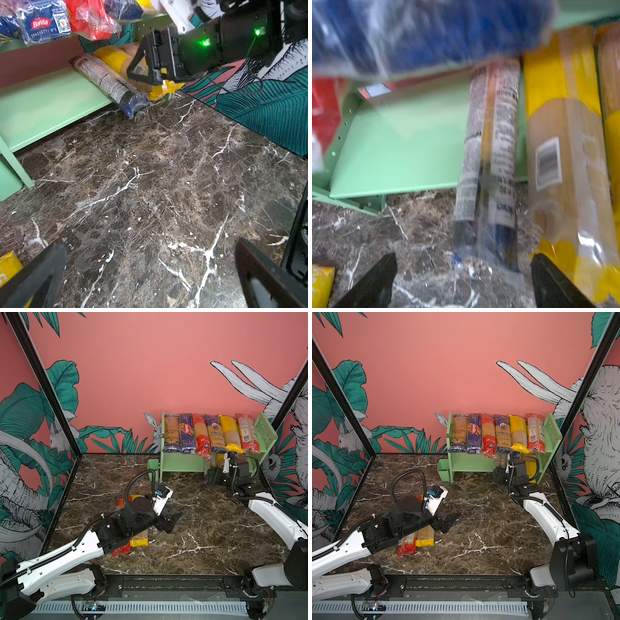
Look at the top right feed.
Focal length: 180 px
gripper axis vs the printed pack located at (490,152): inside 1.6 cm? -> No
Depth of the printed pack located at (490,152) from the viewer? -> 17.9 cm
